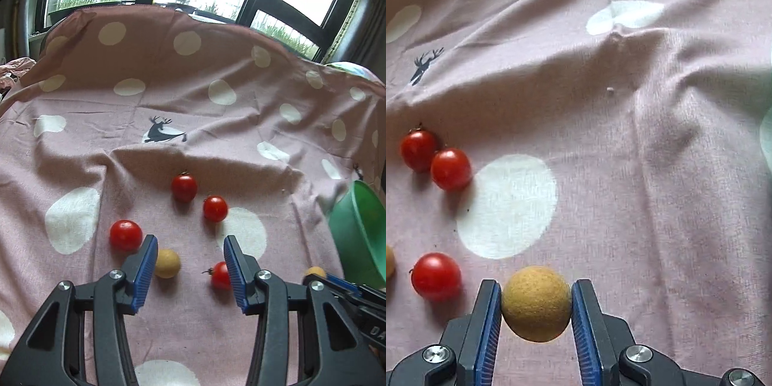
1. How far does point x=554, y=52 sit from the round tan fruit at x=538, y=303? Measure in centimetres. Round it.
about 17 cm
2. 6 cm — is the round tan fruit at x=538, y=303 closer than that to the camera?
no
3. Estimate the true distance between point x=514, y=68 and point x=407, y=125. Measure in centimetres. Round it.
about 10 cm
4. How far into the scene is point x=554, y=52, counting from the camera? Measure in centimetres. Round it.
about 21 cm
